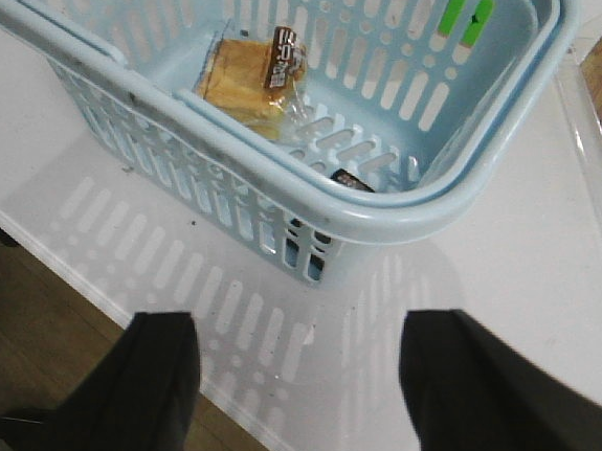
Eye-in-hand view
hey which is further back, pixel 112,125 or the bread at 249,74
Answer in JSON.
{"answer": "bread at 249,74"}
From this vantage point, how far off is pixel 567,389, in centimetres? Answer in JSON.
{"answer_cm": 8.1}
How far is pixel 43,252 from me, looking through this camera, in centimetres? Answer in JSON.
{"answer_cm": 38.8}
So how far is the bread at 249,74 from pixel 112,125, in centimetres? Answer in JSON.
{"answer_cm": 12.1}
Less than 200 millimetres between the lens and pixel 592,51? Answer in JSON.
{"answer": false}
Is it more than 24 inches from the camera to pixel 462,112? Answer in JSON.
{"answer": false}
